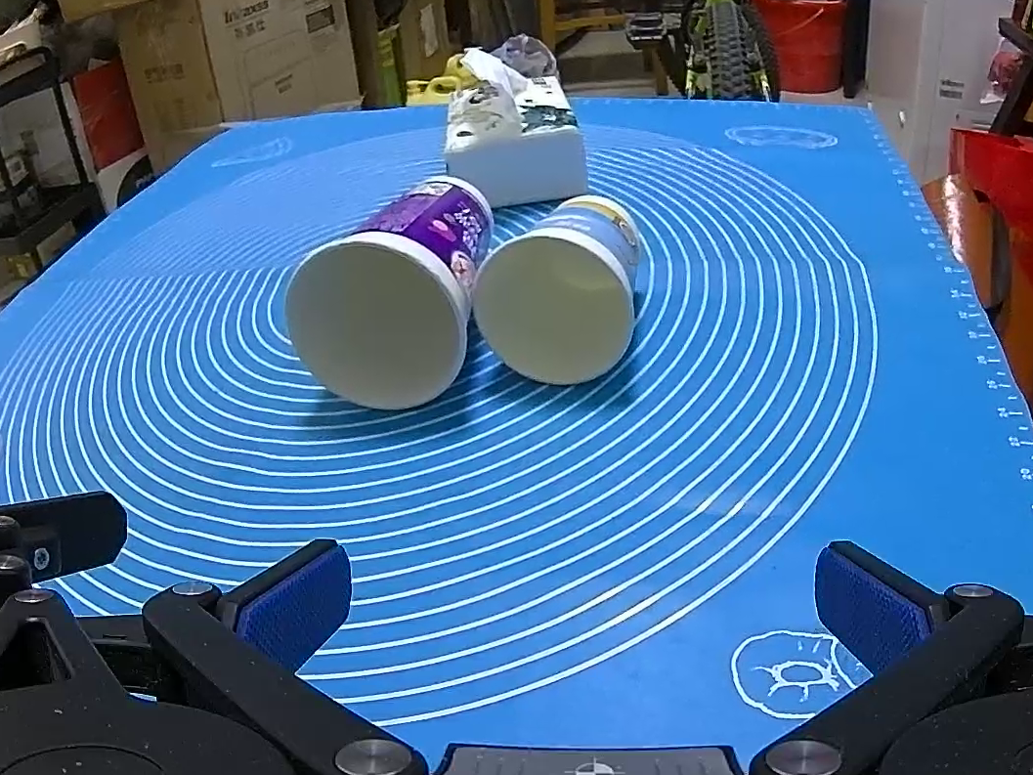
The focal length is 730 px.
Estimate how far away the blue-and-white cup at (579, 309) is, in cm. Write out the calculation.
True size ≈ 6.6 cm
Edges: (527, 233), (616, 363)
Size in pixels = √((616 - 527)² + (363 - 233)²) = 158 px
Depth = focal length × true size / size in pixels = 730 × 6.6 / 158 = 30.5 cm
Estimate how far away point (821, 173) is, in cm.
49.2
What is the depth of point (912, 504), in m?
0.252
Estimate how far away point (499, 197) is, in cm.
45.9
